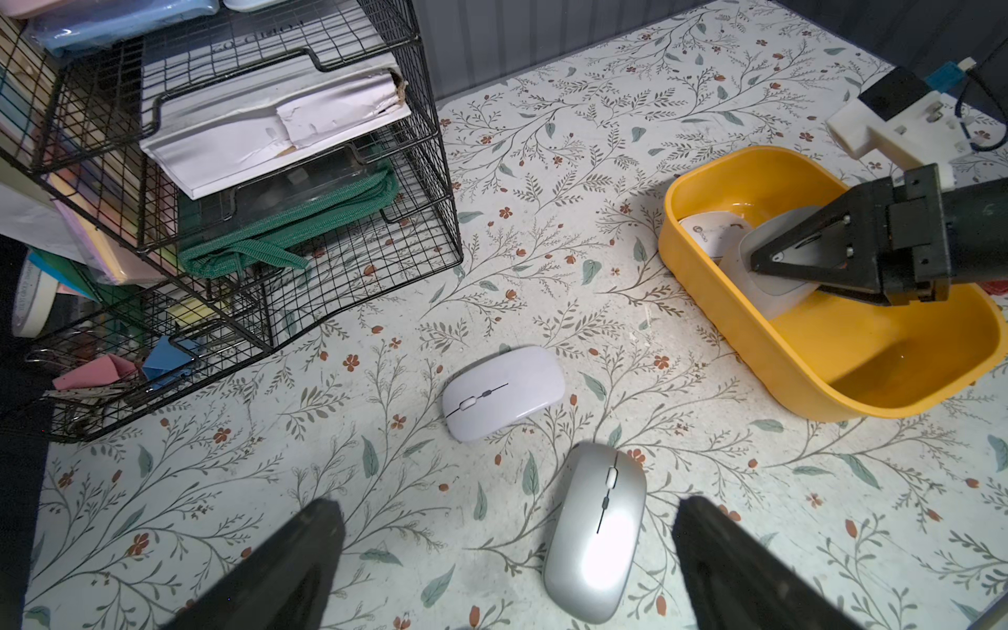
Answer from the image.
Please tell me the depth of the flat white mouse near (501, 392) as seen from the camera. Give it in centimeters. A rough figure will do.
30 centimeters
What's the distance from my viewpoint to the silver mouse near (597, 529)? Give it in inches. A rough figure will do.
10 inches
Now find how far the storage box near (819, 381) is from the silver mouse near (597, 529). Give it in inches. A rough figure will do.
7 inches
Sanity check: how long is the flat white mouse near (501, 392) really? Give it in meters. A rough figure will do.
0.11 meters
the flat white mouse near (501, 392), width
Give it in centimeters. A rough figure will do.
6 centimeters
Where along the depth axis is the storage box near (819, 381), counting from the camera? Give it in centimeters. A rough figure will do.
25 centimeters
